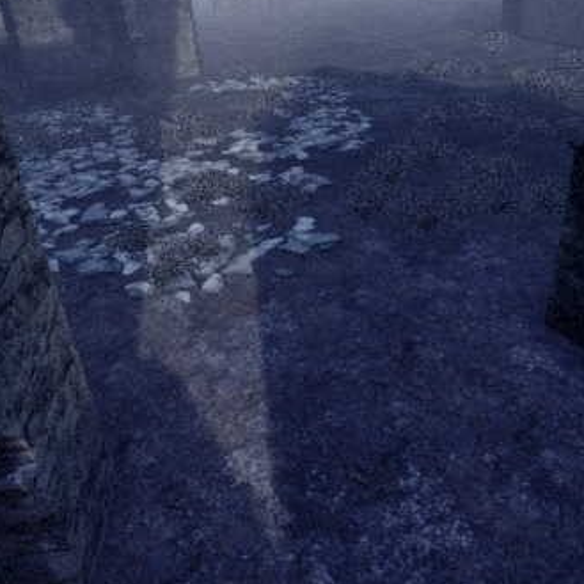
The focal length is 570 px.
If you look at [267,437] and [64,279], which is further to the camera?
[64,279]

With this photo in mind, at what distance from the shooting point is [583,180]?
227 inches

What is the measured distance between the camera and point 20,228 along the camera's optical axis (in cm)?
373

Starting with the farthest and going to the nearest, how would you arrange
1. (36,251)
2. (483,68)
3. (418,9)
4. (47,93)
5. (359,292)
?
(418,9) > (47,93) > (483,68) > (359,292) > (36,251)

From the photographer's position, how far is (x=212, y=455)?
5.50 meters

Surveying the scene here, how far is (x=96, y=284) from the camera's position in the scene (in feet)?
28.5

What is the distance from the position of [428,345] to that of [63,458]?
4.20 meters

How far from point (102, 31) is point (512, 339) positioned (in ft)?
71.4

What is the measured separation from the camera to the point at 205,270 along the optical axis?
8622 millimetres

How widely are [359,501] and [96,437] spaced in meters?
2.29

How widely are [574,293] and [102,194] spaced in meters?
9.76

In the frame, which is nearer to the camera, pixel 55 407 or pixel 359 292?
pixel 55 407

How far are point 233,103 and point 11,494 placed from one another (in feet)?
58.7

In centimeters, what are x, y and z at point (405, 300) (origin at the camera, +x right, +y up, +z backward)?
(149, -9, -758)

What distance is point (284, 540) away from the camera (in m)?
4.67

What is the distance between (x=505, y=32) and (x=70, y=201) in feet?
84.1

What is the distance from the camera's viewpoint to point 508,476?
5.04 meters

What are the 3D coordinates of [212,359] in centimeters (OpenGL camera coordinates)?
(-96, -78, -681)

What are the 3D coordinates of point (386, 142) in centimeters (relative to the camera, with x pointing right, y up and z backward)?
(231, 373, -1392)

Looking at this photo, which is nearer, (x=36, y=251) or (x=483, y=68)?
(x=36, y=251)

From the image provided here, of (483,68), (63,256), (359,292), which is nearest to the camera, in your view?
(359,292)

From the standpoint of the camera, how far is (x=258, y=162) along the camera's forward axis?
13.3 m

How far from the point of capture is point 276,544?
4642 millimetres
